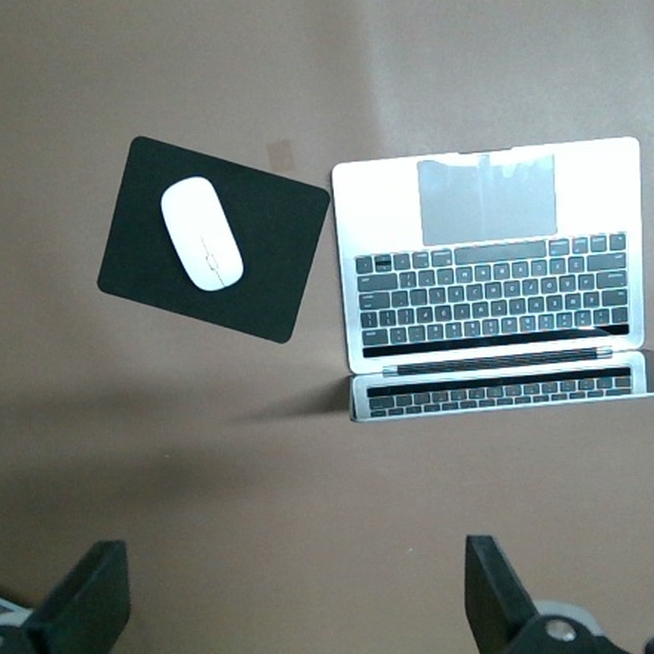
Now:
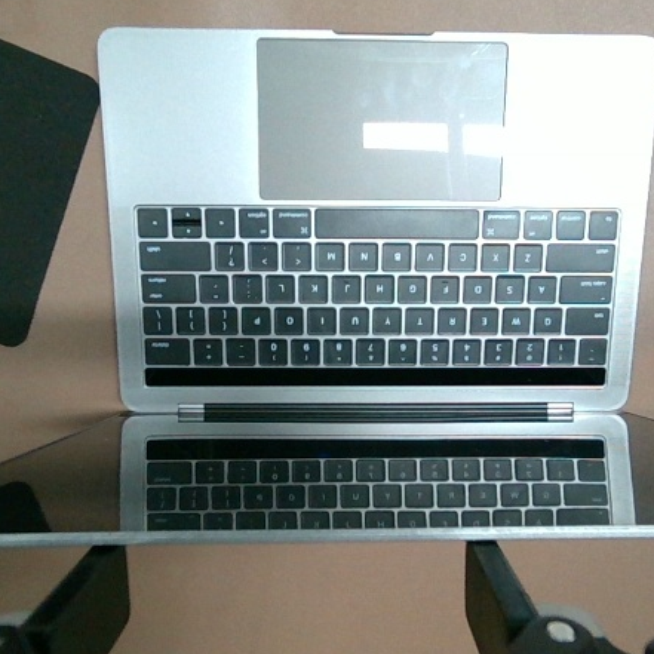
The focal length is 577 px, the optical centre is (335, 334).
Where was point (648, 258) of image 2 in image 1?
[646, 258]
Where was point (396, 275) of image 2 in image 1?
[502, 281]
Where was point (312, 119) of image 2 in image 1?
[449, 200]
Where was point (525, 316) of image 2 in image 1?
[578, 298]
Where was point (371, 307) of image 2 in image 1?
[489, 301]
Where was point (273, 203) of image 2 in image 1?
[430, 248]
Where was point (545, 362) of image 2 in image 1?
[592, 323]
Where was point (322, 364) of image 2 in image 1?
[463, 336]
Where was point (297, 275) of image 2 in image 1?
[446, 286]
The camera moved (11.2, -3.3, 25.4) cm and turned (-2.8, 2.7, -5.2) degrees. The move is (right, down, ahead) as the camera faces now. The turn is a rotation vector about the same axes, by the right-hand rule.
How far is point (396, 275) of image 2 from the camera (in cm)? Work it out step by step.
Same point in image 1: (502, 281)
Lens distortion: small
With the camera's turn undone = (502, 281) rotated by (2.8, -2.7, 5.2) degrees = (479, 267)
Disparity in x = 479 - 396 = 83 px
Pixels from centre = 479 - 335 = 144 px
Depth = (focal length * move right - pixels from centre * move ahead) / disparity = (577 * 11.2 - 144 * 25.4) / 83 = (6462.4 - 3657.6) / 83 = 2804.8 / 83 = 33.8 cm
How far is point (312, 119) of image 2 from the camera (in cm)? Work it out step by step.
Same point in image 1: (449, 200)
Lens distortion: small
With the camera's turn undone = (449, 200) rotated by (2.8, -2.7, 5.2) degrees = (435, 181)
Disparity in x = 435 - 312 = 123 px
Pixels from centre = 435 - 335 = 100 px
Depth = (focal length * move right - pixels from centre * move ahead) / disparity = (577 * 11.2 - 100 * 25.4) / 123 = (6462.4 - 2540) / 123 = 3922.4 / 123 = 31.9 cm
